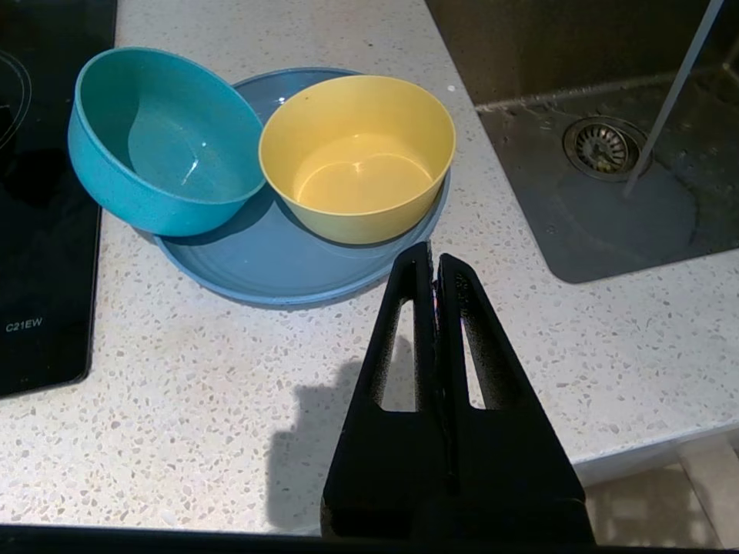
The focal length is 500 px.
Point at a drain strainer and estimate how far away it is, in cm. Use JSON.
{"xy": [603, 139], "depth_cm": 61.2}
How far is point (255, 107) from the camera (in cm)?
37.1
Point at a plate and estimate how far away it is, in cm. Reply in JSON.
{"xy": [261, 260], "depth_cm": 31.5}
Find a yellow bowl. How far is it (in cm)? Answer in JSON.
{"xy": [357, 141], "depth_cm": 34.8}
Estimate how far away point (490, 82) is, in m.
0.622
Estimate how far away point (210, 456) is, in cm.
26.7
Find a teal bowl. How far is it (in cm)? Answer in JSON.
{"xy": [165, 128], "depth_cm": 32.1}
